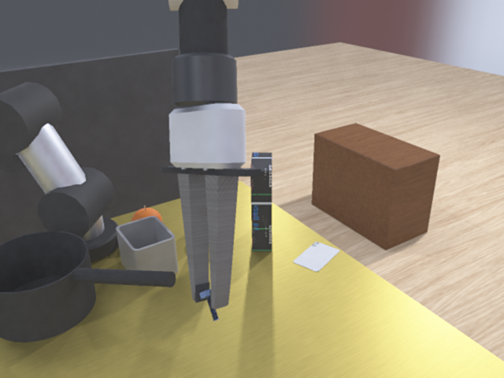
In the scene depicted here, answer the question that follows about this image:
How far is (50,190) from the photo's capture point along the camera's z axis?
871 millimetres

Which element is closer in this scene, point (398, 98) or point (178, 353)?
point (178, 353)

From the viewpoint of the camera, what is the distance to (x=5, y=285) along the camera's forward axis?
0.822 meters

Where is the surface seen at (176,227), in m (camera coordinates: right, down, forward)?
(-0.160, 0.083, 1.023)

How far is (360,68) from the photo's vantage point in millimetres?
5383

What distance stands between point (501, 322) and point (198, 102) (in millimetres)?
1730

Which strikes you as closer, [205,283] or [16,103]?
[205,283]

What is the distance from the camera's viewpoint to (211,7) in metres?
0.403

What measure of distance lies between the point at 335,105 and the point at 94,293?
11.740 ft

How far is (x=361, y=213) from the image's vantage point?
223.0cm

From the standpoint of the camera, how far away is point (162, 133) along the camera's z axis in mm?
1439

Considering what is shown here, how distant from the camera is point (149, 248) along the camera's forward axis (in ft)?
2.707

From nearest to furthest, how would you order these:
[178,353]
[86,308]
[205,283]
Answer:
[205,283], [178,353], [86,308]

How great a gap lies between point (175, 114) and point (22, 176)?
989mm

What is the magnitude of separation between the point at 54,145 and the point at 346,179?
1.612 metres

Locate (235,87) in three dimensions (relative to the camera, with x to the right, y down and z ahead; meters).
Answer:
(-0.015, -0.088, 0.418)

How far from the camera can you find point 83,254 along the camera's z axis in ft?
2.705
